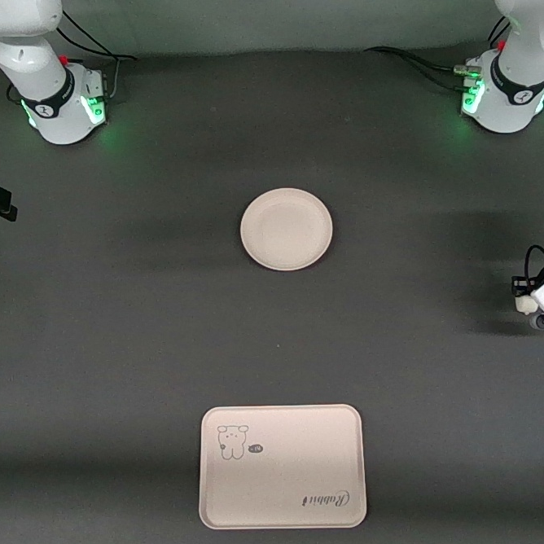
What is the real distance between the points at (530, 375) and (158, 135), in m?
0.97
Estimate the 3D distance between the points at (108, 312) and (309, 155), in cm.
56.5
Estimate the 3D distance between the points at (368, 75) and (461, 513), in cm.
99.3
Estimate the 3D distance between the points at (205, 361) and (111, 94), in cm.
71.1
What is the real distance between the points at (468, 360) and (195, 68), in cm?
94.5
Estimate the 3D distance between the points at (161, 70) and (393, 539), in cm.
117.9
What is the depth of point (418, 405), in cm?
102.0
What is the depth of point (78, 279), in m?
1.15
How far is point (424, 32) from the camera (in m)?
1.29
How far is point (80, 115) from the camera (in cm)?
122.2
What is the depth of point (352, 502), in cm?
96.6
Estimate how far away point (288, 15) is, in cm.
125.1
